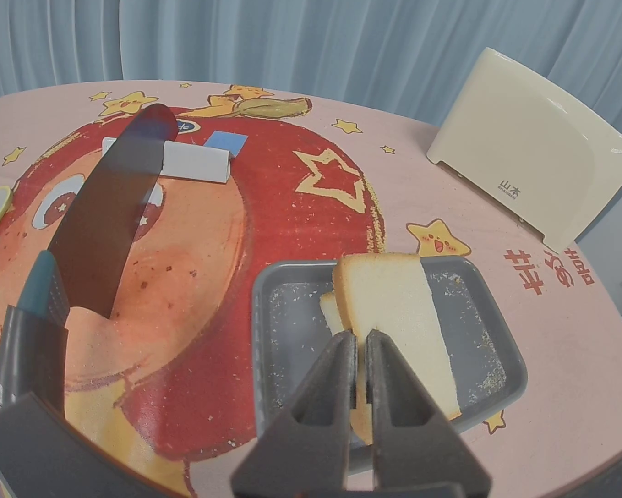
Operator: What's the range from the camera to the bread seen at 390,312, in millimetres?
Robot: Looks like 91 millimetres.
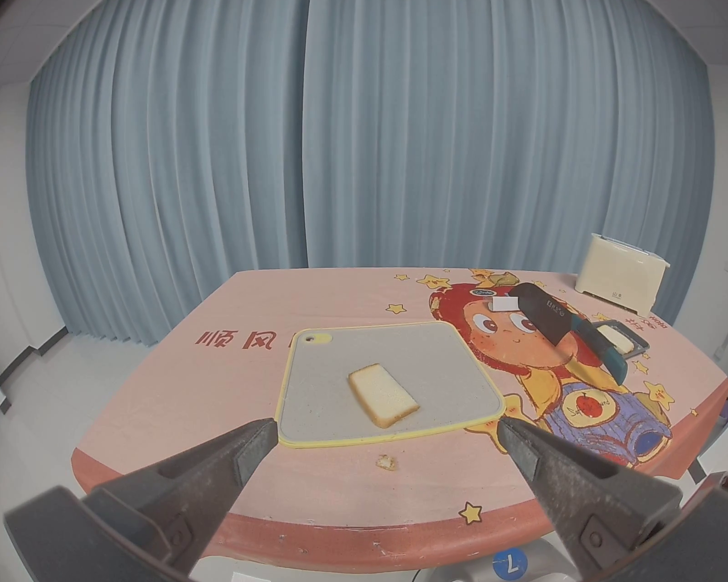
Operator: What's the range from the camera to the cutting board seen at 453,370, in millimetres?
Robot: Looks like 289 millimetres.
